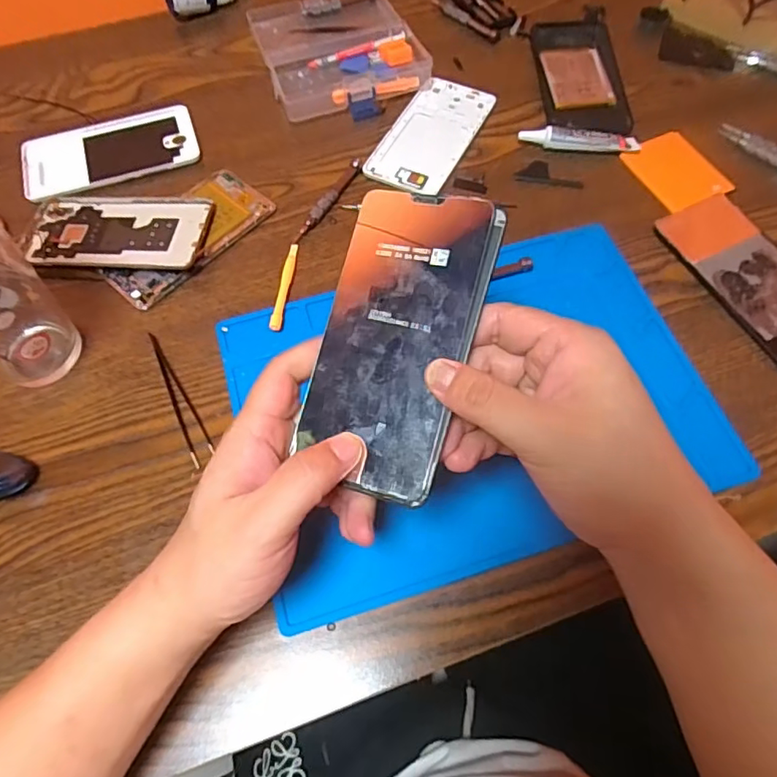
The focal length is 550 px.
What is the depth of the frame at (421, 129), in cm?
50.9
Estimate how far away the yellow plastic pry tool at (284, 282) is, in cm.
43.1
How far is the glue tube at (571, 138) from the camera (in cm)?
49.3
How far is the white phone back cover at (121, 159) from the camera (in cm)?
50.6
